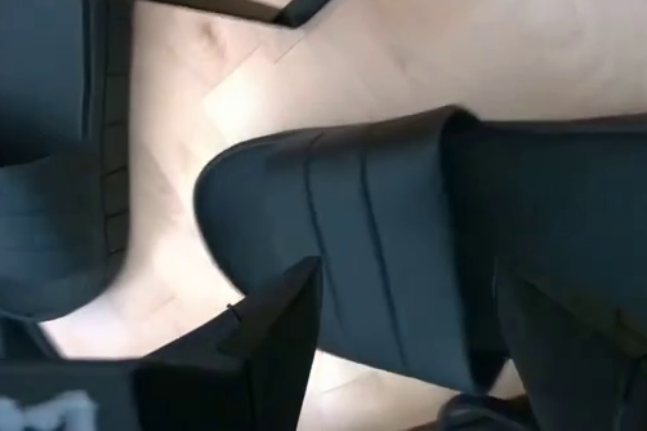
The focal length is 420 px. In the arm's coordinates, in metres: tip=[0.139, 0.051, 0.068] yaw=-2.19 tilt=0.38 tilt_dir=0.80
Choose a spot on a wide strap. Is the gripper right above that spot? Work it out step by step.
Wide strap: pixel (357, 194)
Going straight down, the gripper lands at: (431, 236)
Offset right in the image ≈ -0.025 m
Offset up in the image ≈ 0.011 m
Image right, in the arm's axes = (cos(yaw), sin(yaw)) = (cos(-2.19), sin(-2.19)) = (-0.580, -0.814)
Image up, in the arm's axes = (-sin(yaw), cos(yaw)) = (0.814, -0.580)
Move = offset right × image right + offset up × image up = -0.025 × (-0.580, -0.814) + 0.011 × (0.814, -0.580) = (0.023, 0.014) m
Target = tip + move = (0.139, 0.051) + (0.023, 0.014) = (0.162, 0.065) m
Distance to move = √(0.023² + 0.014²) = 0.027 m
Lined up (within 0.02 m)? 0.027 ≥ 0.02, so no
